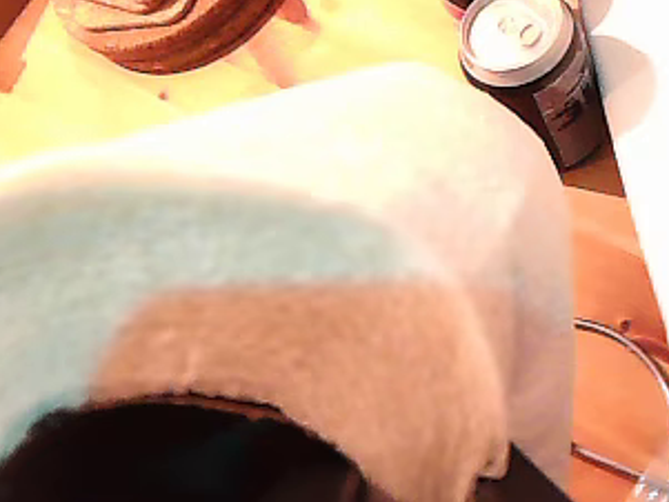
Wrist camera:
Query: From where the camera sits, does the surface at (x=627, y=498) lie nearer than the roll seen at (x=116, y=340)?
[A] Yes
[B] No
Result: [B] No
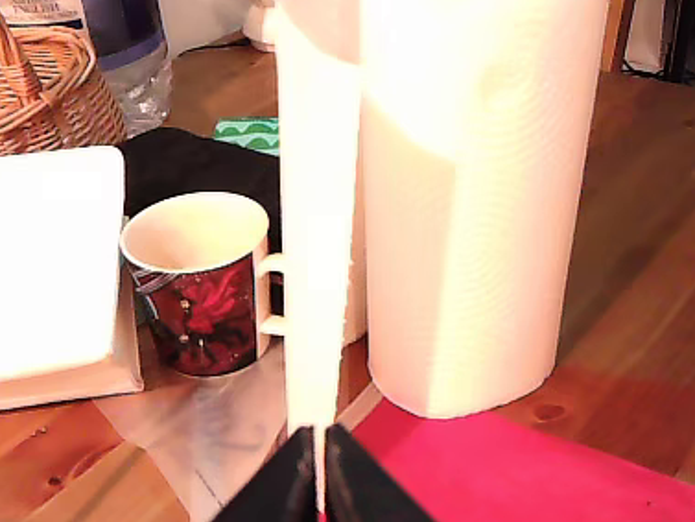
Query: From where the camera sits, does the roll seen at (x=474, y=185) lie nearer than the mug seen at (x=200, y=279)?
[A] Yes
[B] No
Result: [A] Yes
